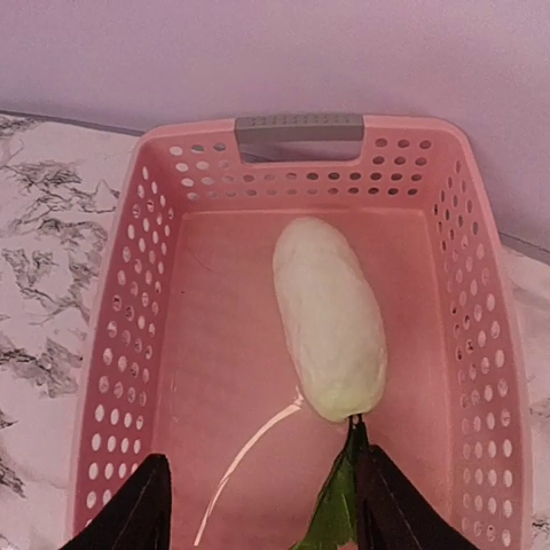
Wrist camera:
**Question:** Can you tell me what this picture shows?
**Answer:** A pink plastic basket with holes in its sides and a grey handle sits on a marbled surface, holding a pale, elongated vegetable-like object with a green leafy end, while dark gripper fingers show at the bottom.

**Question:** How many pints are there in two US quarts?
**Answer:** There are four pints in two US quarts.

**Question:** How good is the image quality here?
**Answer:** The picture is a bit soft and grainy, with a pinkish tint, but the main things are still easy to make out.

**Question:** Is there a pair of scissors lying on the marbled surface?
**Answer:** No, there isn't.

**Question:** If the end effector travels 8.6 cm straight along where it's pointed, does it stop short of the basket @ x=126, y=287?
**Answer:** yes

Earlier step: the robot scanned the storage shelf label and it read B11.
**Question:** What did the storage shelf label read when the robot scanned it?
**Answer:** B11

